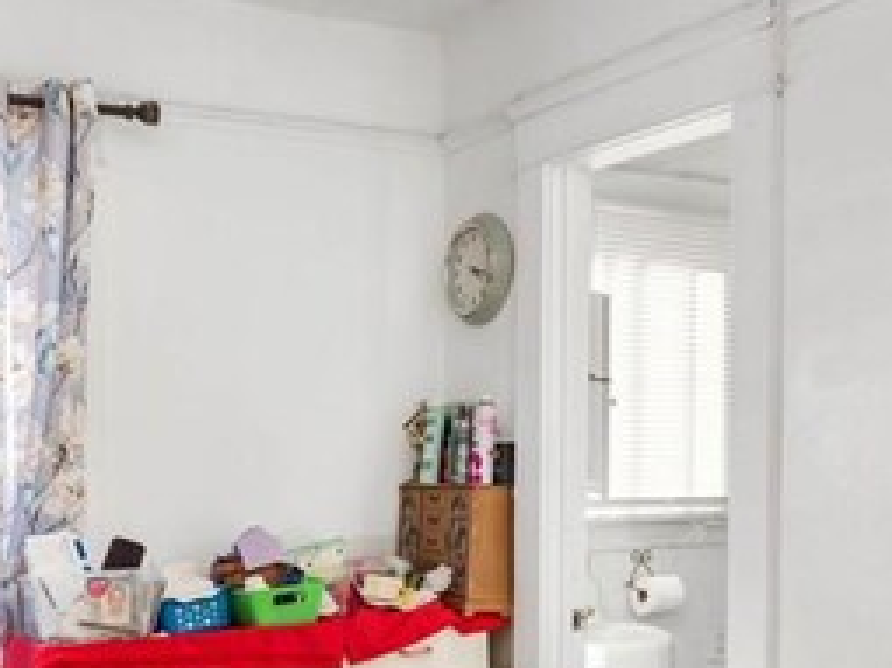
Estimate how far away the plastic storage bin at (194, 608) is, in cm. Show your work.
Opposite edges: (156, 617), (231, 607)
True size ~ 19.6 cm
Size in the image = sqrt((231 - 156)**2 + (617 - 607)**2) = 76 px
Focal length ~ 1290 px
Depth = focal length * true size / size in the image = 1290 * 19.6 / 76 = 332.7 cm
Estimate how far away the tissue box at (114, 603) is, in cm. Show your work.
Opposite edges: (78, 602), (158, 601)
True size ~ 20.2 cm
Size in the image = sqrt((158 - 78)**2 + (602 - 601)**2) = 80 px
Depth = focal length * true size / size in the image = 1290 * 20.2 / 80 = 325.7 cm
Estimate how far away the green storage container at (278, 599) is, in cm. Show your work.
Opposite edges: (230, 603), (325, 601)
True size ~ 25.5 cm
Size in the image = sqrt((325 - 230)**2 + (603 - 601)**2) = 95 px
Depth = focal length * true size / size in the image = 1290 * 25.5 / 95 = 346.3 cm
